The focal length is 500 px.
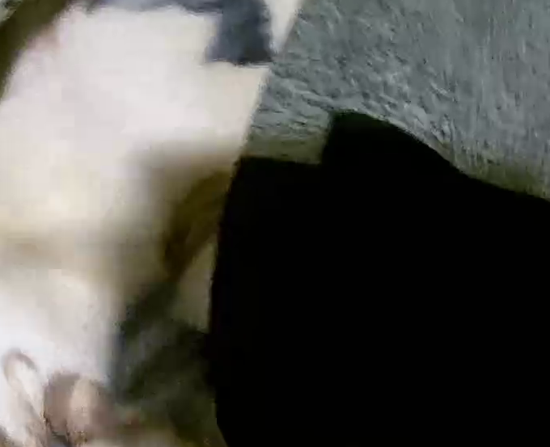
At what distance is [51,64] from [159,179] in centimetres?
4.2

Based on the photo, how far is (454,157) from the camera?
105 millimetres

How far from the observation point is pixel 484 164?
105 millimetres

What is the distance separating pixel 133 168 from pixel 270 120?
0.031 meters

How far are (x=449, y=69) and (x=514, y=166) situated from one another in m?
0.027

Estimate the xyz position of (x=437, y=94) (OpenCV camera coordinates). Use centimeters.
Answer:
(3.7, -3.1, 10.8)

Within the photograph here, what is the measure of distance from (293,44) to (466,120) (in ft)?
0.141

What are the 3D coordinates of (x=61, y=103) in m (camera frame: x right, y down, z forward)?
(-0.048, -0.029, 0.103)

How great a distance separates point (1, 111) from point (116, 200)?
0.039 meters

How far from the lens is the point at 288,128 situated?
0.106m

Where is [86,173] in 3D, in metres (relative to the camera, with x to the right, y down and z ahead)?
(-0.040, -0.012, 0.100)

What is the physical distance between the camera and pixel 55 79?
104mm

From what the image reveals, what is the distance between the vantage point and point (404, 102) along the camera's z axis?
0.108 meters

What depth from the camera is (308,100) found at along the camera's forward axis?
4.24 inches

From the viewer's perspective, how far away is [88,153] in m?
0.101

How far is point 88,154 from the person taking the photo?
0.101 meters

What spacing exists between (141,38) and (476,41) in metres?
0.080

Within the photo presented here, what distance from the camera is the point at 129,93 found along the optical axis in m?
0.104
